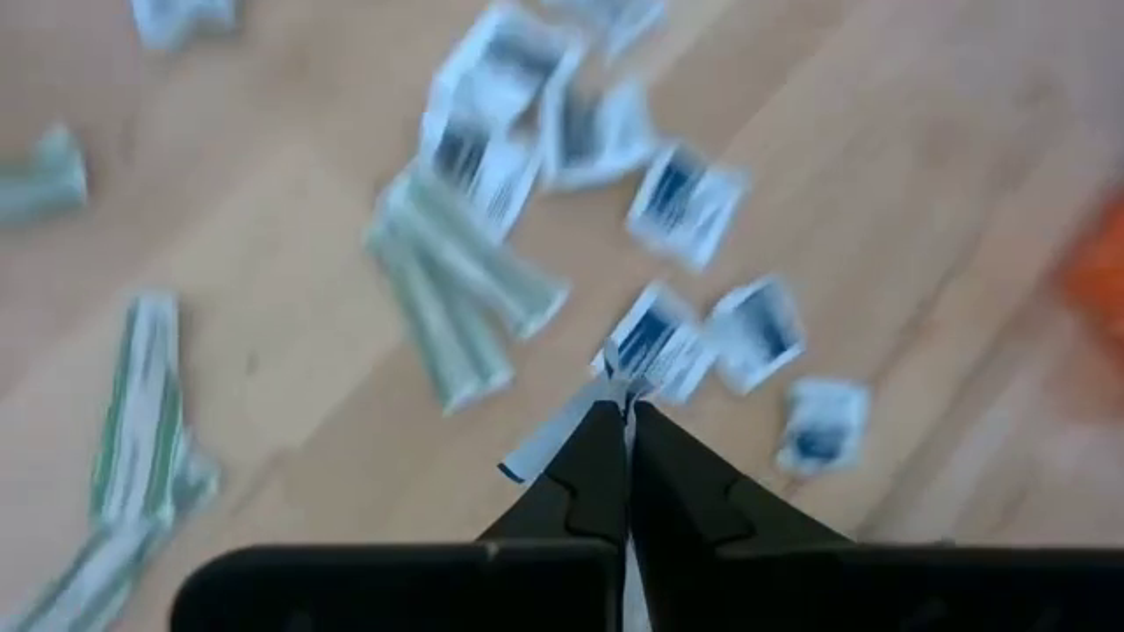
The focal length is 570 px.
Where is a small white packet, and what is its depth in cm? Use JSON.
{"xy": [689, 199], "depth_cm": 27.6}
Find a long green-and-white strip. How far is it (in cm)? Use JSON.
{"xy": [153, 483], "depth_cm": 21.4}
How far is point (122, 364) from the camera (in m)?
0.22
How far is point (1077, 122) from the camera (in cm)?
33.5
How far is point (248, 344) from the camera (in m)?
0.23
